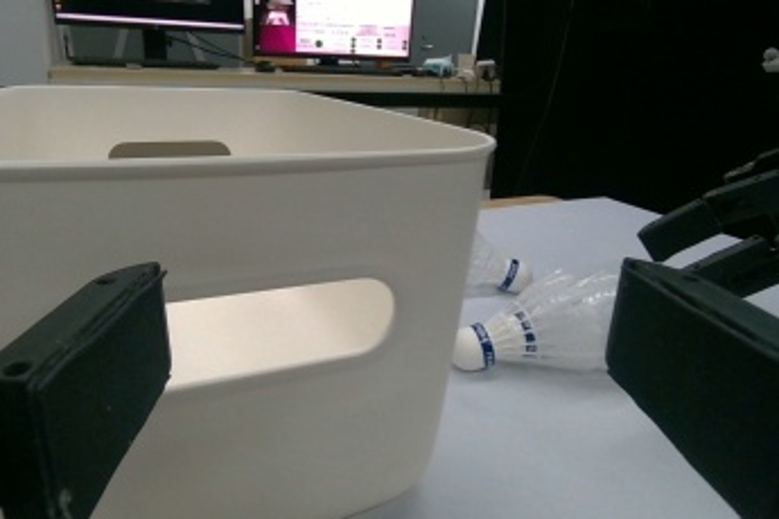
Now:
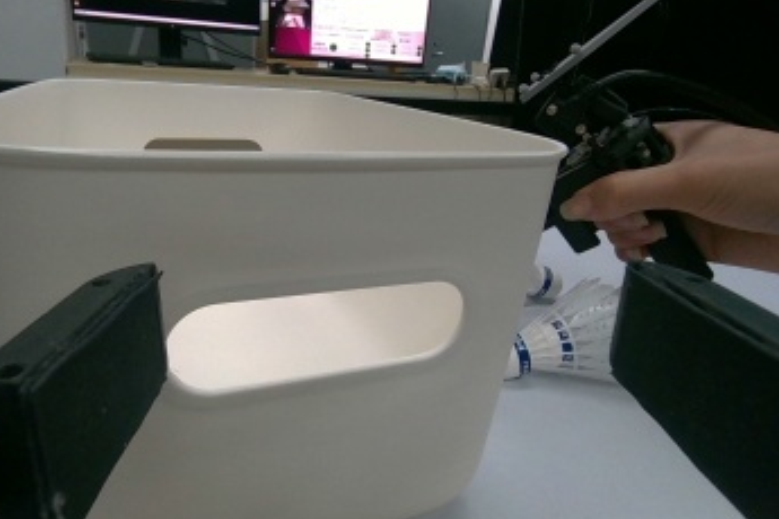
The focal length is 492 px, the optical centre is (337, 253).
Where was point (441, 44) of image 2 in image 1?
[429, 37]
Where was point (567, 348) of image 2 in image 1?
[530, 339]
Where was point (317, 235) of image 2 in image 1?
[234, 238]
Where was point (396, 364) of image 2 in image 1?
[330, 360]
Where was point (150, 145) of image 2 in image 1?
[114, 151]
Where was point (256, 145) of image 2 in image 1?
[224, 147]
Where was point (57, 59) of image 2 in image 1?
[39, 64]
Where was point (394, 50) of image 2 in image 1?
[379, 45]
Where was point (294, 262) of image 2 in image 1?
[214, 265]
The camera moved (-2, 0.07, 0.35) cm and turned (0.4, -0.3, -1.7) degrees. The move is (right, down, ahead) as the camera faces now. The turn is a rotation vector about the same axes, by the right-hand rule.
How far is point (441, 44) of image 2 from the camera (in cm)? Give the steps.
In image 1: (429, 37)
Lens distortion: small
With the camera's turn undone = (429, 37) rotated by (-0.4, 0.3, 1.7) degrees = (438, 44)
Parallax in x = 438 − 441 = -3 px, too small to triangulate
Estimated depth ≈ 315.8 cm
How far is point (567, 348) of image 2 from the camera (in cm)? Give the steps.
In image 1: (530, 339)
Lens distortion: small
With the camera's turn undone = (530, 339) rotated by (-0.4, 0.3, 1.7) degrees = (531, 348)
Parallax in x = 531 − 567 = -36 px
Pixels from centre = 531 − 337 = 194 px
Depth = (focal length × move right − pixels from centre × move ahead) ÷ parallax = (492 × (-2) − 194 × 0.35) ÷ (-36) = (-984 − 67.9) ÷ (-36) = -1051.9 ÷ (-36) = 29.2 cm
